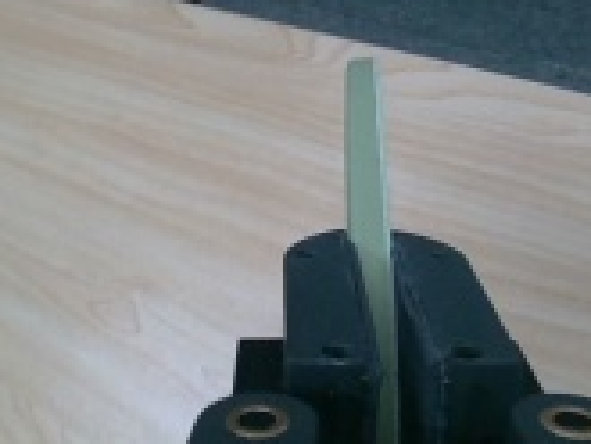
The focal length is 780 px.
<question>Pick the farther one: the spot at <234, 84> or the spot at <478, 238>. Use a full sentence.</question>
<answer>Of the pair the spot at <234, 84> and the spot at <478, 238>, the one farther out is the spot at <234, 84>.</answer>
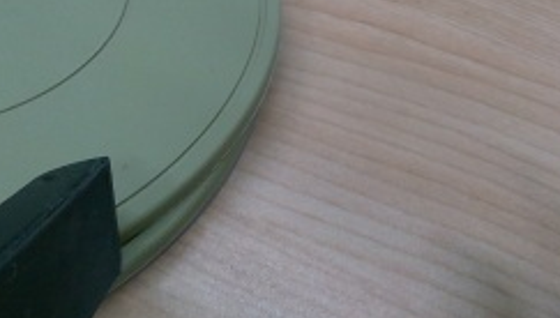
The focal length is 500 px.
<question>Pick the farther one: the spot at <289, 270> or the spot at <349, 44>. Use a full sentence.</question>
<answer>Of the pair the spot at <289, 270> and the spot at <349, 44>, the one farther out is the spot at <349, 44>.</answer>
